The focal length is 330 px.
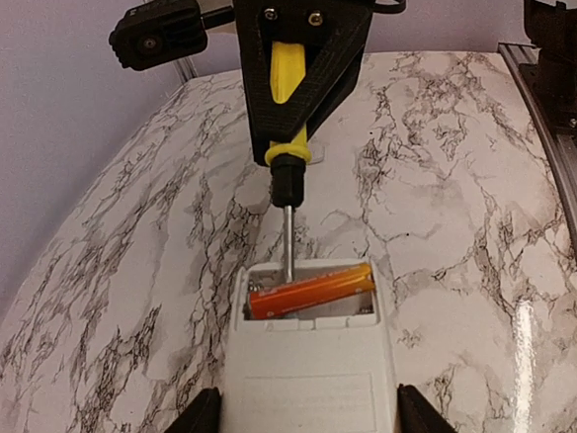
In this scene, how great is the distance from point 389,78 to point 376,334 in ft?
1.621

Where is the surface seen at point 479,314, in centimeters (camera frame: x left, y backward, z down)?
(-14.5, -21.7, 7.4)

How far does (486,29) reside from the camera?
19.46 inches

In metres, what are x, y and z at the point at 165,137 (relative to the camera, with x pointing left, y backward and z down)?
(0.222, -0.567, -0.142)

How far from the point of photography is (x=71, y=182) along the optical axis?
536 mm

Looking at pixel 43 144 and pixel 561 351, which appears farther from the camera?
pixel 43 144

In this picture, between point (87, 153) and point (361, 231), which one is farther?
point (87, 153)

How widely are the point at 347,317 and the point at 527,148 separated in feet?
1.148

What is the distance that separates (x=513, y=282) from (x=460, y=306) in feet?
0.169

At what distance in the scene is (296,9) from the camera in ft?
0.444

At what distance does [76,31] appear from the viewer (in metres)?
0.498

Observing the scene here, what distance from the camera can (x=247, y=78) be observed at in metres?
0.134

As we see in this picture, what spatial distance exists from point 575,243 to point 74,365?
51.6cm

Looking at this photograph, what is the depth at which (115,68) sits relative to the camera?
60.0 cm

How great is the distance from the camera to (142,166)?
1.717ft

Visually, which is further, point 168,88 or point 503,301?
point 168,88

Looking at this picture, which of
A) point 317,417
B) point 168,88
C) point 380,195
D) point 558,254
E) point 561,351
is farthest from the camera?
point 168,88

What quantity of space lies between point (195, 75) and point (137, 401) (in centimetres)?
77.3

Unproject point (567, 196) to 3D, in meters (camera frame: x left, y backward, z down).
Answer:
(-0.281, -0.255, -0.024)

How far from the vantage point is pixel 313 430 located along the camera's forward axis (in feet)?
0.251

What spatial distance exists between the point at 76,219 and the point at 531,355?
61.6 centimetres

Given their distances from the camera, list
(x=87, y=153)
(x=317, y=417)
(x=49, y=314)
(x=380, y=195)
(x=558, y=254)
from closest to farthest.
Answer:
(x=317, y=417), (x=558, y=254), (x=380, y=195), (x=49, y=314), (x=87, y=153)

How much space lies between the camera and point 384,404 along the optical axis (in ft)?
0.258
